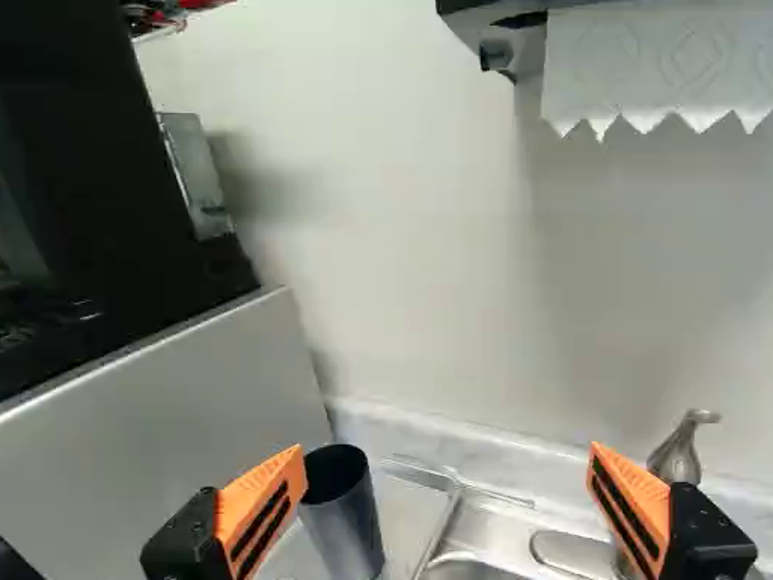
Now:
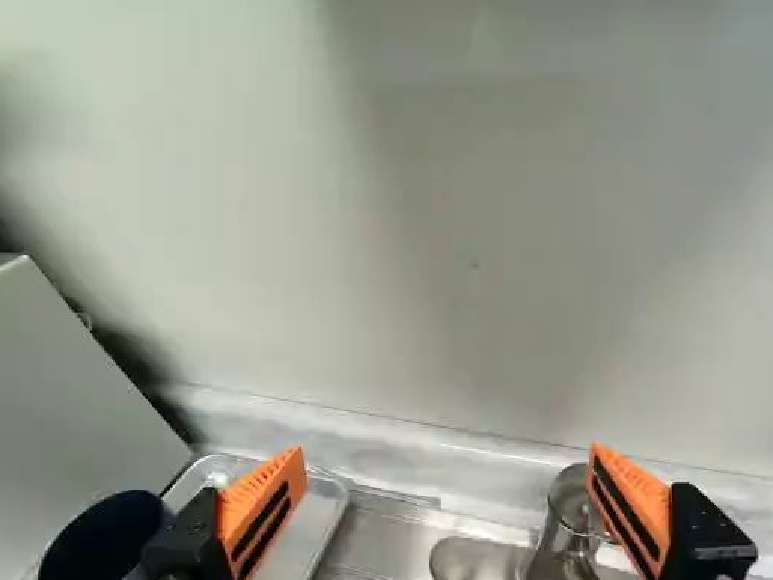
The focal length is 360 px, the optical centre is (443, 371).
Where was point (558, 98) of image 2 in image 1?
[656, 214]
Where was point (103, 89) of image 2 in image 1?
[366, 196]
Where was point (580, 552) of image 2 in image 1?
hidden
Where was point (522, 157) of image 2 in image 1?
[630, 245]
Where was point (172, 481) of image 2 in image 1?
hidden
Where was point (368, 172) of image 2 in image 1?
[527, 250]
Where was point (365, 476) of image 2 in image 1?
[473, 475]
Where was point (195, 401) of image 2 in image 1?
[344, 406]
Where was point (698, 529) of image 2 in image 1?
on the gripper
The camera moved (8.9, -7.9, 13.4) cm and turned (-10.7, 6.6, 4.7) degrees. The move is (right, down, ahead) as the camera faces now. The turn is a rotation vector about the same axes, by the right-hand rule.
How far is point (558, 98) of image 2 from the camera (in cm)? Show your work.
Match in image 1: (656, 214)
Lens distortion: small
With the camera's turn undone = (656, 214) rotated by (10.7, -6.6, -4.7) degrees = (606, 122)
Disparity in x = 606 − 558 = 48 px
Pixels from centre = 606 − 443 = 163 px
Depth = (focal length × move right − pixels from centre × move ahead) / disparity = (360 × 8.9 − 163 × 13.4) / 48 = (3204 − 2184.2) / 48 = 1019.8 / 48 = 21.2 cm
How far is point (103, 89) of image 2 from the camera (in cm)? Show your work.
Match in image 1: (366, 196)
Lens distortion: too large to triangulate
Depth ≈ 26.0 cm
